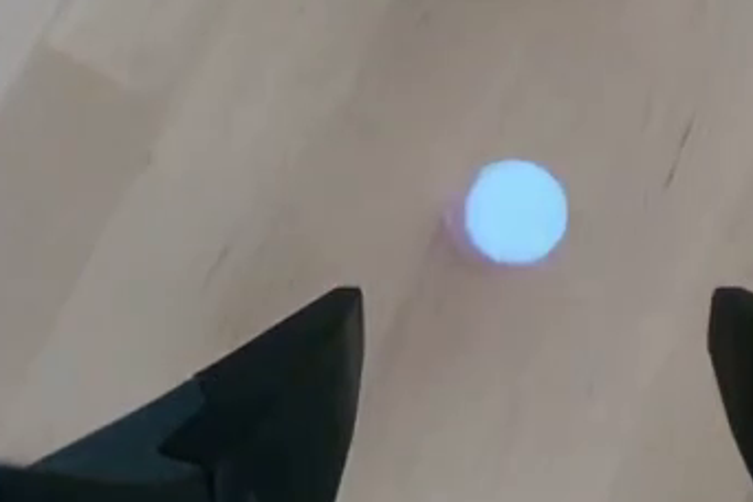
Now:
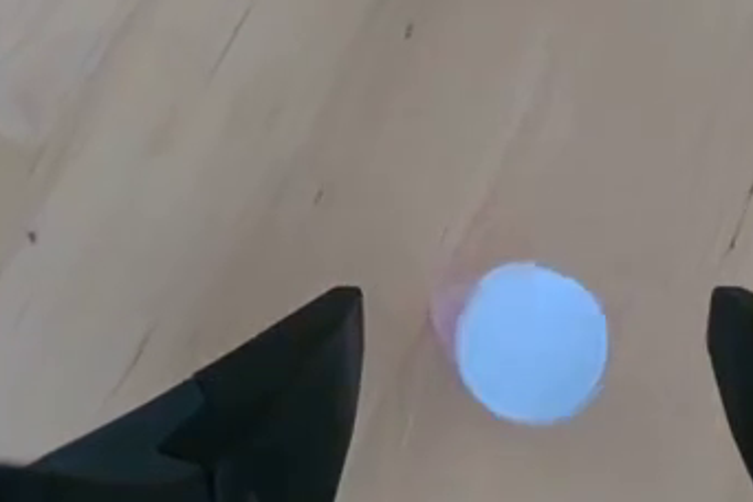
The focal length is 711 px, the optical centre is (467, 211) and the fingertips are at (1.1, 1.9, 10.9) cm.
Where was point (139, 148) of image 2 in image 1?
[222, 108]
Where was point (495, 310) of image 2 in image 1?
[491, 189]
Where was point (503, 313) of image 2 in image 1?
[497, 192]
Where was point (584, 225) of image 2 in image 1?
[557, 158]
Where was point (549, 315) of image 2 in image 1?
[529, 194]
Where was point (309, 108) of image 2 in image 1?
[347, 76]
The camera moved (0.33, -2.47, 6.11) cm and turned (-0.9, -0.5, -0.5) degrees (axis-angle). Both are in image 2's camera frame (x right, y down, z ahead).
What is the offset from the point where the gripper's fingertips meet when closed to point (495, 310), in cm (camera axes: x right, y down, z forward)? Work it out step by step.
Match in image 1: (491, 189)
Lens distortion: small
Without the rotation = (491, 189) rotated by (0.9, 0.5, 0.5) degrees = (497, 178)
Disparity in y = 178 − 310 = -132 px
Pixels from centre = 178 − 211 = -33 px
Depth = (focal length × move down − pixels from centre × move ahead) / disparity = (711 × (-2.47) − (-33) × 6.11) / (-132) = (-1756.17 − (-201.63)) / (-132) = -1554.54 / (-132) = 11.8 cm
Right of the camera = (x − centre x) × depth / focal length = (495 − 467) × 11.8 / 711 = 0.5 cm
Down from the camera = (y − centre y) × depth / focal length = (310 − 211) × 11.8 / 711 = 1.6 cm
From the fingertips = (right, down, depth) − fingertips = (0.5, 1.6, 11.8) − (1.1, 1.9, 10.9) = (-0.6, -0.3, 0.9) cm
Between the fingers? maybe
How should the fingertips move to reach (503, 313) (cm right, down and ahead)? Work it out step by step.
Match in image 1: (497, 192)
Lens distortion: small
Without the rotation = (497, 192) rotated by (0.9, 0.5, 0.5) degrees = (503, 181)
Disparity in y = 181 − 313 = -132 px
Pixels from centre = 181 − 211 = -30 px
Depth = (focal length × move down − pixels from centre × move ahead) / disparity = (711 × (-2.47) − (-30) × 6.11) / (-132) = (-1756.17 − (-183.3)) / (-132) = -1572.87 / (-132) = 11.9 cm
Right of the camera = (x − centre x) × depth / focal length = (503 − 467) × 11.9 / 711 = 0.6 cm
Down from the camera = (y − centre y) × depth / focal length = (313 − 211) × 11.9 / 711 = 1.7 cm
From the fingertips = (right, down, depth) − fingertips = (0.6, 1.7, 11.9) − (1.1, 1.9, 10.9) = (-0.5, -0.2, 1.0) cm
Between the fingers? maybe
